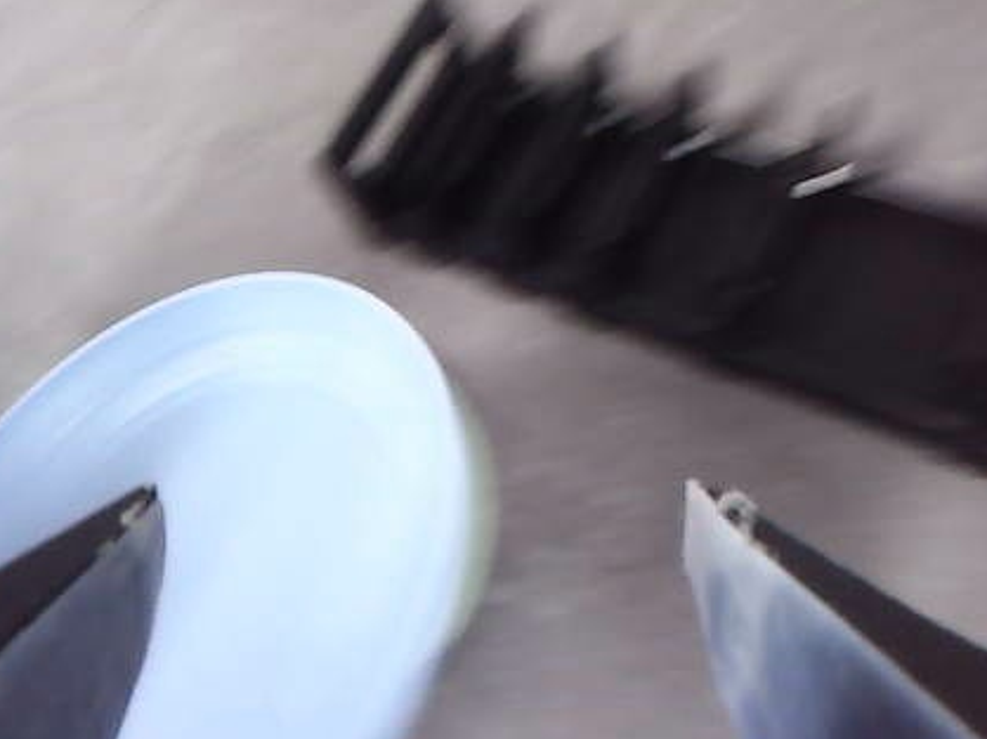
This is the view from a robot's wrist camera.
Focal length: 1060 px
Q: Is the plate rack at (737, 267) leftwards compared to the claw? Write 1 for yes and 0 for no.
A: 0
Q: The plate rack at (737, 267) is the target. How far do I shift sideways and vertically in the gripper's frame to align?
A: You'd move 5.3 in to the right and 3.4 in down.
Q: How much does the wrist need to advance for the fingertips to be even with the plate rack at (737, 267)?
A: The plate rack at (737, 267): 13.5 in.
